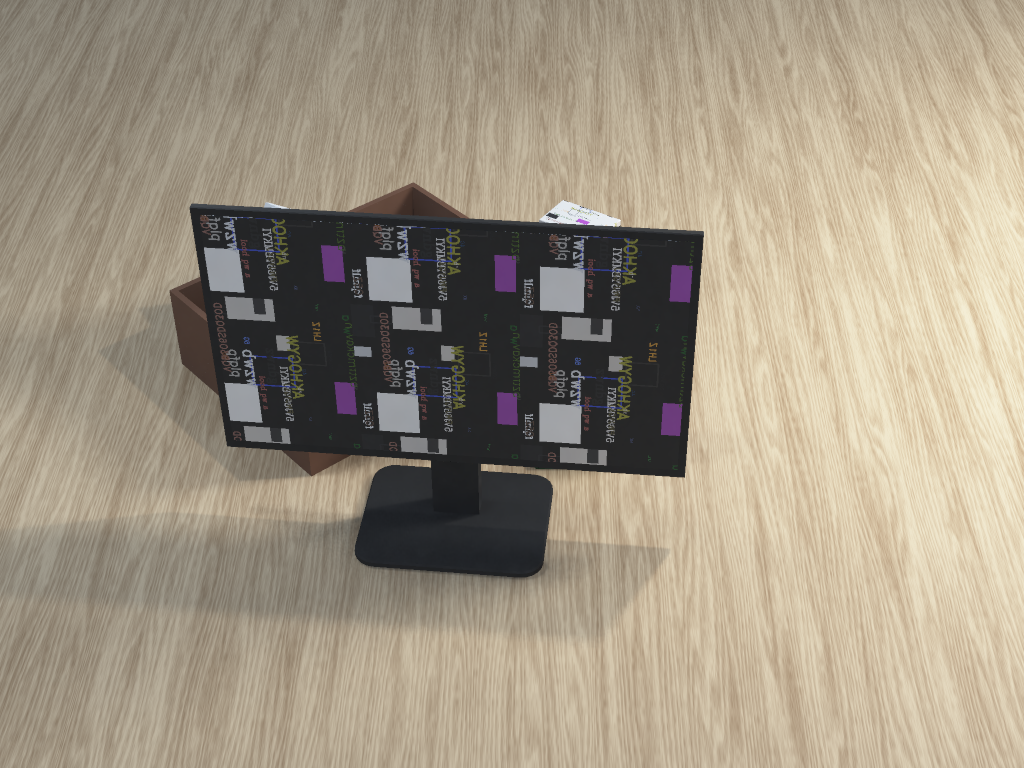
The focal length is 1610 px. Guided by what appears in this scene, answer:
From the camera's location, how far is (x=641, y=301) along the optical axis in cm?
168.0

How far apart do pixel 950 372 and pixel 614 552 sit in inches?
22.34

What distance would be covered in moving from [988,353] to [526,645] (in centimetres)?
80.8

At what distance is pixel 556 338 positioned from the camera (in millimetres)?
1723

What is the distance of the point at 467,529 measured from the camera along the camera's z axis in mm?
1891

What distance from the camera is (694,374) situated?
2.132m

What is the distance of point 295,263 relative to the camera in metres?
1.699

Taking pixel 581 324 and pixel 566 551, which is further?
pixel 566 551

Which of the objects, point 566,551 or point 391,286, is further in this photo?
point 566,551

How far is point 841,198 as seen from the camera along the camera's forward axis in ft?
8.093

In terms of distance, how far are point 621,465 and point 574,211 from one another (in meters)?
0.456

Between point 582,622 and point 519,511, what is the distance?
0.183m

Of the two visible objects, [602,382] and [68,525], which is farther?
[68,525]

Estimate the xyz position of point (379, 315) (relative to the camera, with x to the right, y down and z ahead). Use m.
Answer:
(-0.142, -0.073, 1.730)

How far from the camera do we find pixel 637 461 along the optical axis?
5.965 feet

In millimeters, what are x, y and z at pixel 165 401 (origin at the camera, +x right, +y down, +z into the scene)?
(-450, 23, 2097)

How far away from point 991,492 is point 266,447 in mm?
869

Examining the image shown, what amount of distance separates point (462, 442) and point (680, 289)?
0.327 meters

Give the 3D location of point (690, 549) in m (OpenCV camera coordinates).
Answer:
(0.208, 0.192, 1.877)

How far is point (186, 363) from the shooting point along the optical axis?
214.7cm

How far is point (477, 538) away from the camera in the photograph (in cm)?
188.0
